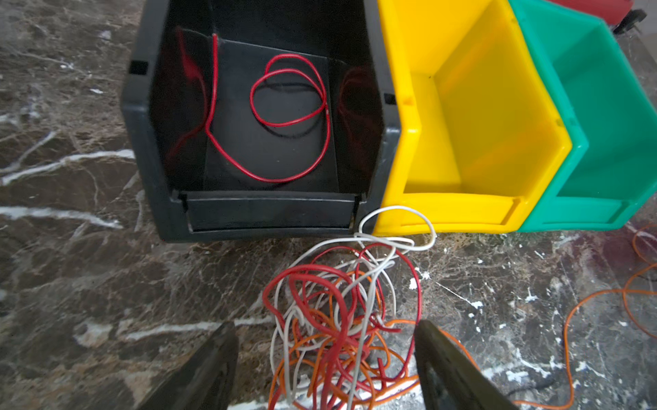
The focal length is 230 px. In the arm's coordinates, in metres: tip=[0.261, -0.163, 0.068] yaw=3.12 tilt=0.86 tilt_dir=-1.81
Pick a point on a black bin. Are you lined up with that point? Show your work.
Black bin: at (142, 124)
Spot straight below the gripper: (307, 324)
Gap right in the picture ≈ -0.078 m
Gap up in the picture ≈ 0.073 m
Picture right, in the arm's axes = (cos(yaw), sin(yaw)) = (cos(3.12), sin(3.12)) = (-1.000, 0.022)
Picture up, in the arm's axes = (-sin(yaw), cos(yaw)) = (-0.022, -1.000)
Move = gap right × picture right + gap up × picture up = -0.078 × (-1.000, 0.022) + 0.073 × (-0.022, -1.000) = (0.076, -0.075) m
Target = tip + move = (0.261, -0.163) + (0.076, -0.075) = (0.337, -0.238) m
Distance to move = √(0.076² + (-0.075)²) = 0.107 m
Lined up (within 0.02 m)? 0.107 ≥ 0.02, so no
